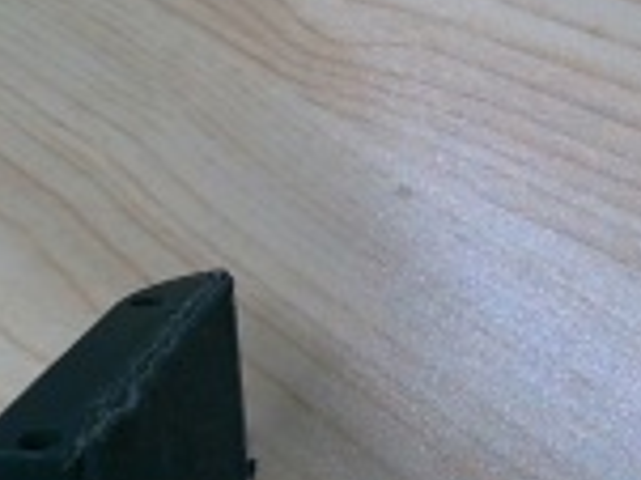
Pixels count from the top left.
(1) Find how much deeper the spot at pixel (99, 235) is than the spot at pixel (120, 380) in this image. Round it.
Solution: By about 5 centimeters.
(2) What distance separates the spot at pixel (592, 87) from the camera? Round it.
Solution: That's 13 centimeters.
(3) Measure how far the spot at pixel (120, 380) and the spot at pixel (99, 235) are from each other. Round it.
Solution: ~6 centimeters
